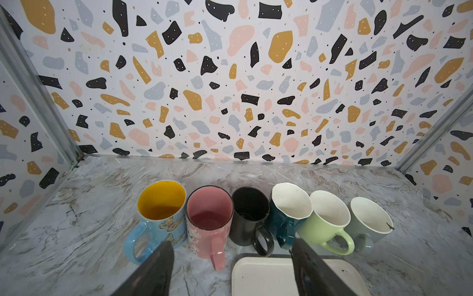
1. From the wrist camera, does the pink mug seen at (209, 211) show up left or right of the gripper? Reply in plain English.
For the pink mug seen at (209, 211), it's left.
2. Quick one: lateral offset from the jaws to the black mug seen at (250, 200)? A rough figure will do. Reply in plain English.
It's 4 cm to the right.
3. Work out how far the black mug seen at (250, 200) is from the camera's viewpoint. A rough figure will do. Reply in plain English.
Depth: 38 cm.
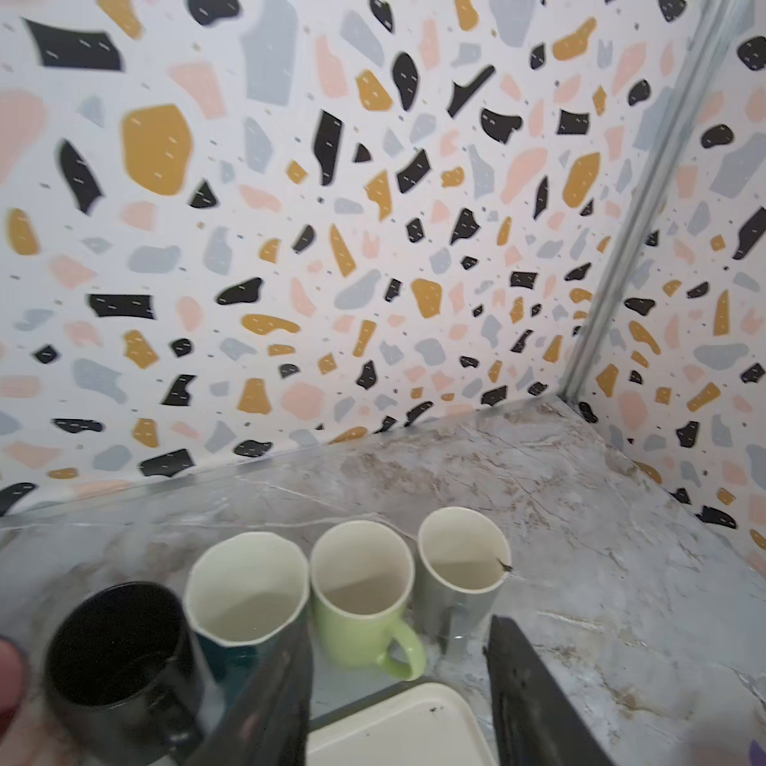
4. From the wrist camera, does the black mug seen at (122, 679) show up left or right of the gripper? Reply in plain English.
For the black mug seen at (122, 679), it's left.
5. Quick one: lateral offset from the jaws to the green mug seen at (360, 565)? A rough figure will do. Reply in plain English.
It's 3 cm to the left.
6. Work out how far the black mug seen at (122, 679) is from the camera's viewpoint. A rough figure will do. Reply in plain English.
Depth: 33 cm.
